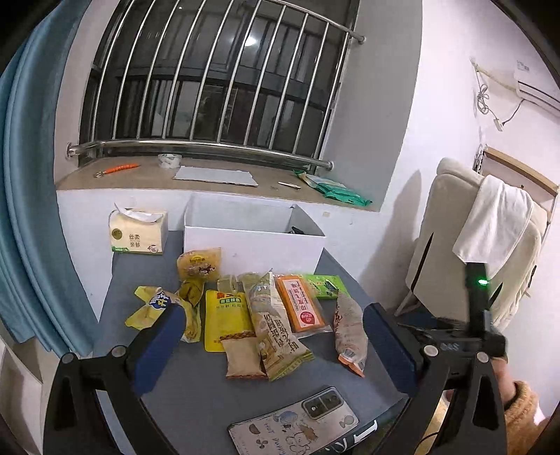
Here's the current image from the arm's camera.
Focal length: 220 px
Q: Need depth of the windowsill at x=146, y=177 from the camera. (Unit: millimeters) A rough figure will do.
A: 556
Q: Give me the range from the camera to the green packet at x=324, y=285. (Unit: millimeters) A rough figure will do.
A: 464
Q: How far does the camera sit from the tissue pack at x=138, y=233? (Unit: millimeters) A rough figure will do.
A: 399
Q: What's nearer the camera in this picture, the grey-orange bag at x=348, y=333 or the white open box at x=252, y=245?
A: grey-orange bag
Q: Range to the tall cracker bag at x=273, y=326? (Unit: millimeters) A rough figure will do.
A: 284
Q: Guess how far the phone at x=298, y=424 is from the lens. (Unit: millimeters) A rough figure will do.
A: 194
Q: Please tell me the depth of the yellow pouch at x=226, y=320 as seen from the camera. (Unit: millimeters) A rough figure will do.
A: 321
